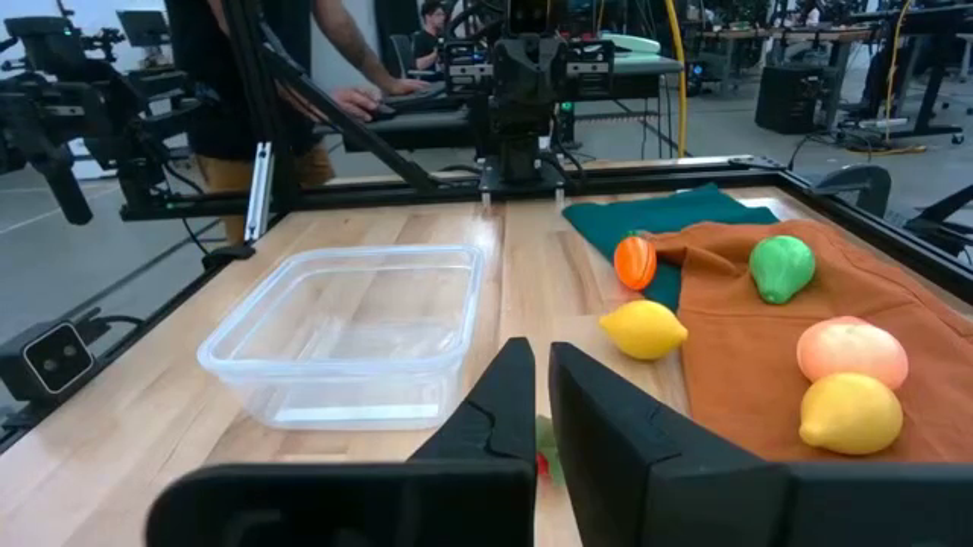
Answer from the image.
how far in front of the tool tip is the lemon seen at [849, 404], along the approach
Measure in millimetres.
128mm

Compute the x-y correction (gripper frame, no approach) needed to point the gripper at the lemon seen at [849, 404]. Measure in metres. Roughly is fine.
right 0.19m, down 0.10m

